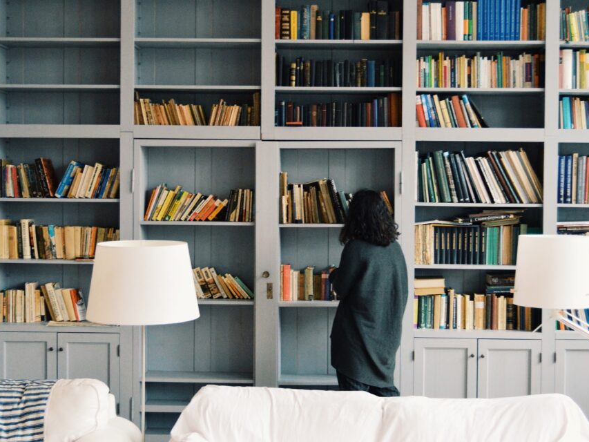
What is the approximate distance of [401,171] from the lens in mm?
3836

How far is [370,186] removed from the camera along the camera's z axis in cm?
421

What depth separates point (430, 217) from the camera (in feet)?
13.8

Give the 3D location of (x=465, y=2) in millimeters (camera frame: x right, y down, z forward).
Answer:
(1103, -1407, 3889)

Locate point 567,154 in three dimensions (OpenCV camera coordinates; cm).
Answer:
(187, -46, 412)

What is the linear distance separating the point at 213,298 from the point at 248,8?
198cm

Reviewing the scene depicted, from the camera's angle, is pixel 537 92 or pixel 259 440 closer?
pixel 259 440

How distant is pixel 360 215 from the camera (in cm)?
318

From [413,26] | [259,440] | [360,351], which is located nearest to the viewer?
[259,440]

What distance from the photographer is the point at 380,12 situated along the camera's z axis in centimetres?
389

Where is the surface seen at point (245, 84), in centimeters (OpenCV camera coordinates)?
(-34, -94, 419)

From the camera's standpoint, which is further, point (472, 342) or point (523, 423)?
point (472, 342)

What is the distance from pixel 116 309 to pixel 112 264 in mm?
150

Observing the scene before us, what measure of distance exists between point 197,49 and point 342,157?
125 centimetres

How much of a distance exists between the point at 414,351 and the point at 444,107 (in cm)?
159

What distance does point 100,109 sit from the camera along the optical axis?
4224 millimetres

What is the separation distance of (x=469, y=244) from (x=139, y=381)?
2.29 metres

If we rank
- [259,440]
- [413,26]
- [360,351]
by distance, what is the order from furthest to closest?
[413,26]
[360,351]
[259,440]

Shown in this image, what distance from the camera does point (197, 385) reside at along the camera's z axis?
13.7 feet

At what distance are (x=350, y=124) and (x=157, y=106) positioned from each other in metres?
1.26

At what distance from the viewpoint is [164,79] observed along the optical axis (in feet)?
13.8

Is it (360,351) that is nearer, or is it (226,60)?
(360,351)

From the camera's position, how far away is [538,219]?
397cm
